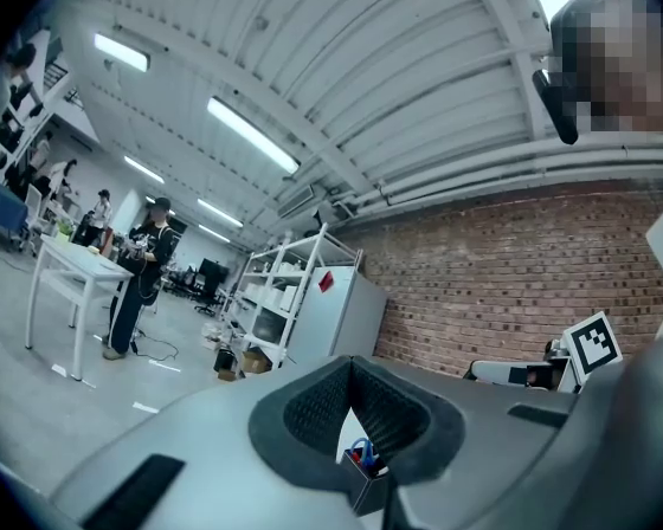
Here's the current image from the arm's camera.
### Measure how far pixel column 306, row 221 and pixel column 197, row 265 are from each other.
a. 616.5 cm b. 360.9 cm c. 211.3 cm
b

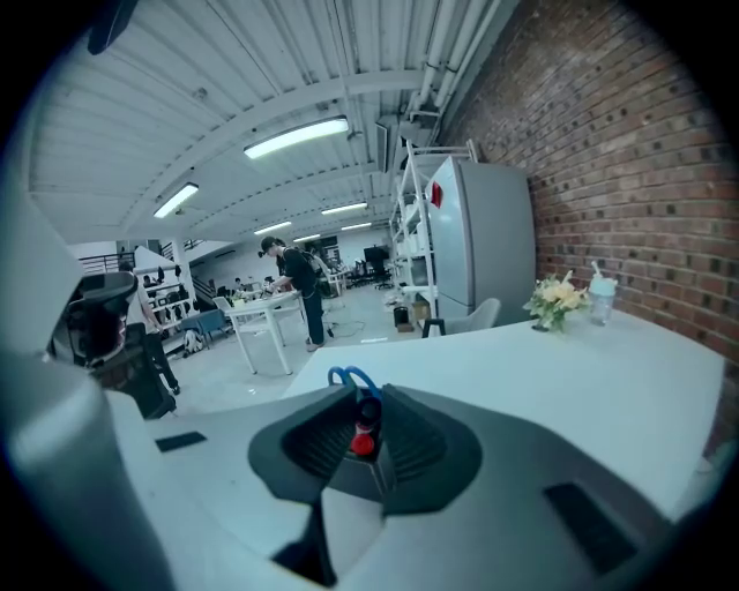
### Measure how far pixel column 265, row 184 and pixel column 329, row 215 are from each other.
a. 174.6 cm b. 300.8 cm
a

